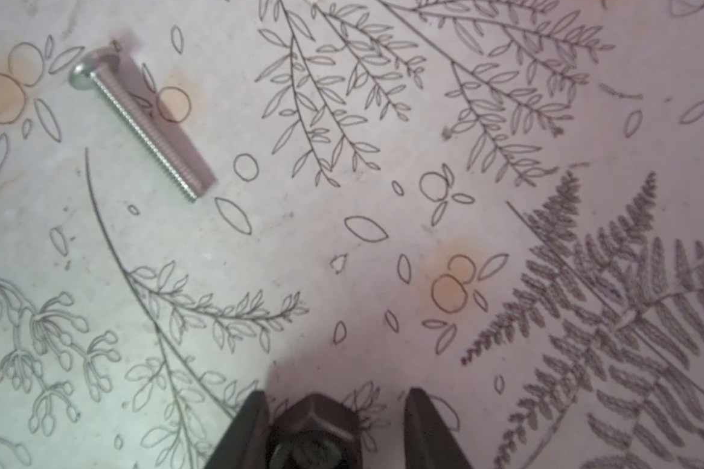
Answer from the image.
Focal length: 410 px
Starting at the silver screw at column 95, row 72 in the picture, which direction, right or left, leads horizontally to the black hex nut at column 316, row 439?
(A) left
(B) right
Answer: B
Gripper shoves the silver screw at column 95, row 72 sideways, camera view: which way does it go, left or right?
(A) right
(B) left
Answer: B
